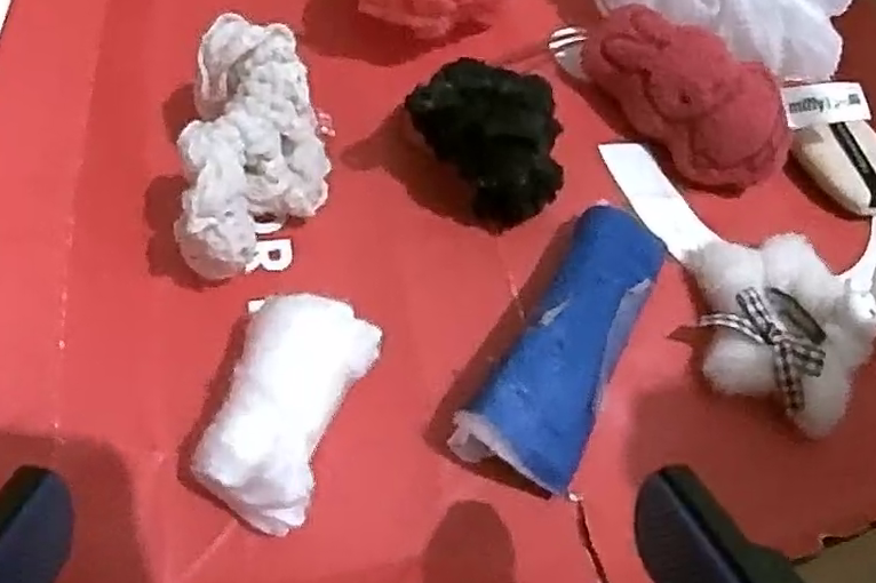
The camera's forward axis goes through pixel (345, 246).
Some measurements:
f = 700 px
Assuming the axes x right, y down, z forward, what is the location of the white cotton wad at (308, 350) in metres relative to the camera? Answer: (-0.009, 0.016, 0.145)
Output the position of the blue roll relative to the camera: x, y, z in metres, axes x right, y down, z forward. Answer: (0.038, 0.030, 0.142)
